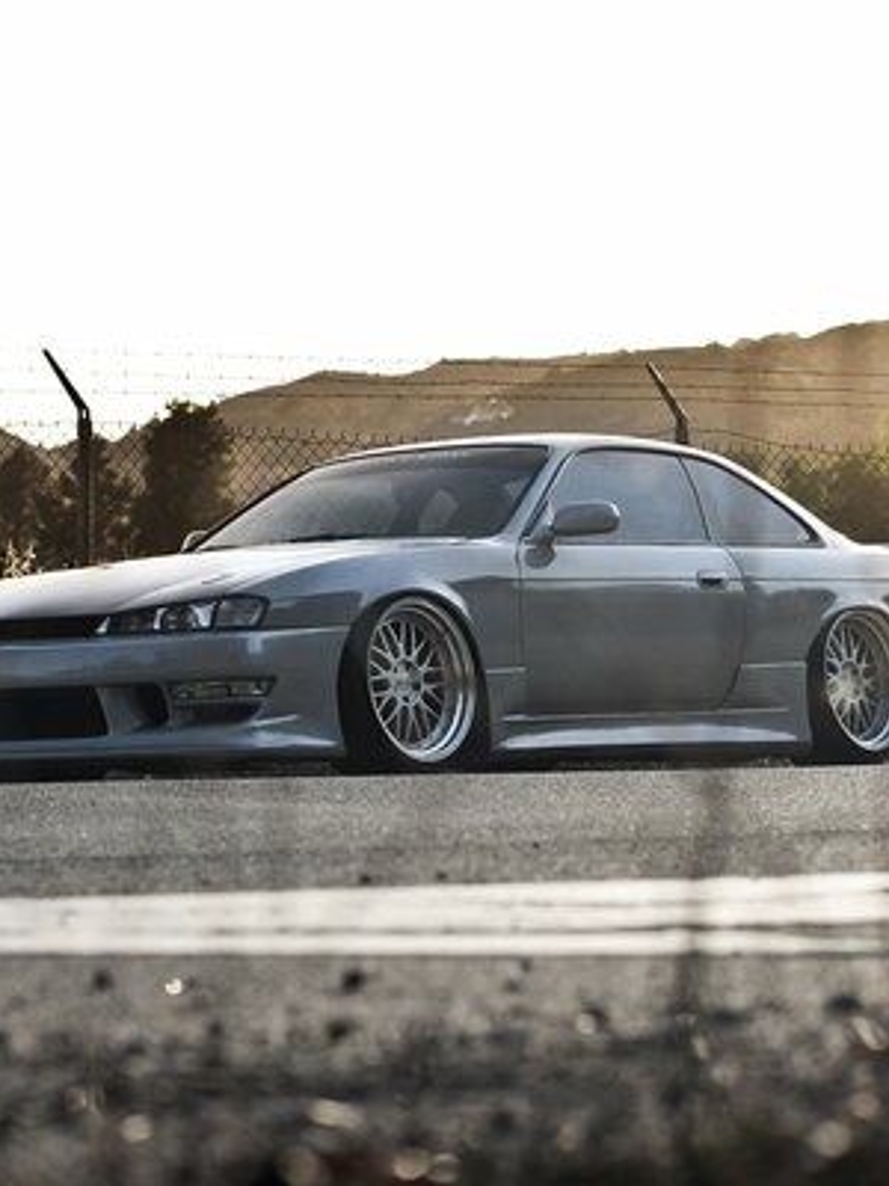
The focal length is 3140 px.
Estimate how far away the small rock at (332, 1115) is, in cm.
372.3
